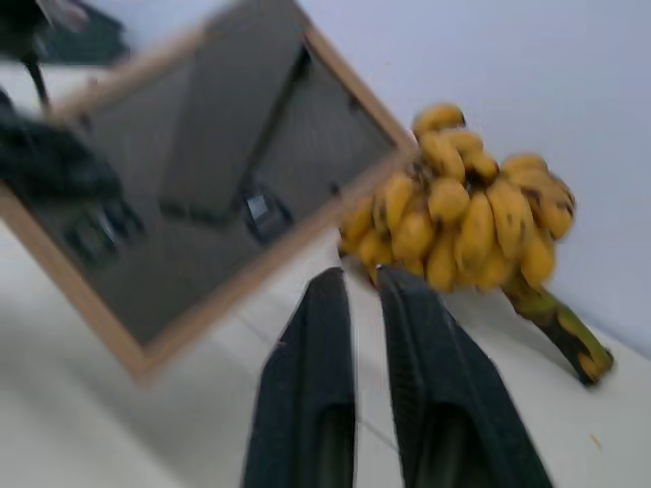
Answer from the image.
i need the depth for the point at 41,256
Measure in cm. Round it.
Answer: Looks like 18 centimeters.
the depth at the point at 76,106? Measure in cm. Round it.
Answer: About 20 centimeters.
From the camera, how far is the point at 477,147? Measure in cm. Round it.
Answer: Its depth is about 56 centimeters.
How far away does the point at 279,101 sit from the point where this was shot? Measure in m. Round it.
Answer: Looks like 0.22 meters.
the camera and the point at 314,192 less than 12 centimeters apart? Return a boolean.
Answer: False
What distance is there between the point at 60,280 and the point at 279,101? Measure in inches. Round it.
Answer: Straight line: 6 inches.
